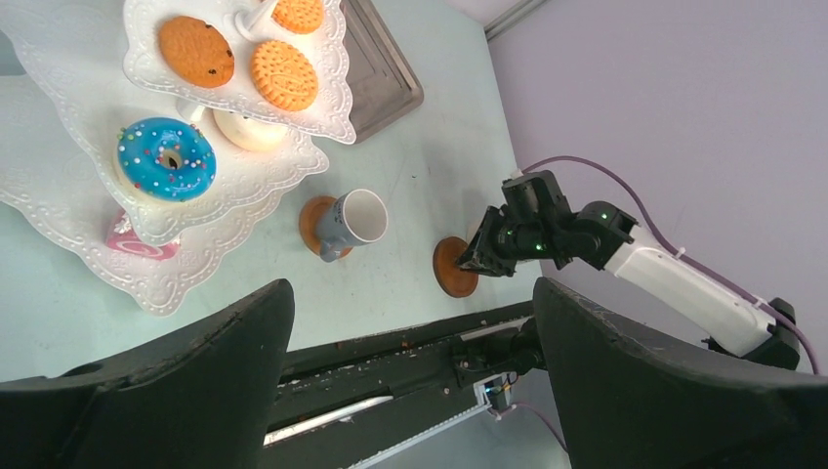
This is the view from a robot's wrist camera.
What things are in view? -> Tiered stand, donut, cookies, mug, coasters, metal tray, robot arm
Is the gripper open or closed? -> Open
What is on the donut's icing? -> The blue icing is dotted with small, colourful sprinkles.
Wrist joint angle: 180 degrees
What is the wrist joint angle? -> 180 degrees
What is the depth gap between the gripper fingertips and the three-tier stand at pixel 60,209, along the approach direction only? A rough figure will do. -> 178 millimetres
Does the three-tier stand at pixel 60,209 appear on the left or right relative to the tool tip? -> Left
